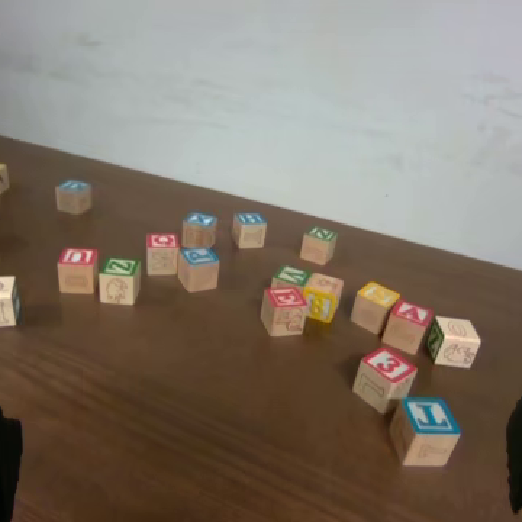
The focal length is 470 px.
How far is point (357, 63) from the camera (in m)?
0.544
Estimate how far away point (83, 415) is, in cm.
30.8
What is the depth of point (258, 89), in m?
0.601
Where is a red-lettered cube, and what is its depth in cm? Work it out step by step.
Position in the image: (284, 306)
Edge pixels: (284, 287), (284, 335)
Size in the image = 335 - 287 = 48 px
Actual size: about 4.1 cm
Distance from the camera = focal length * actual size / size in the image = 470 * 4.1 / 48 = 40.1 cm
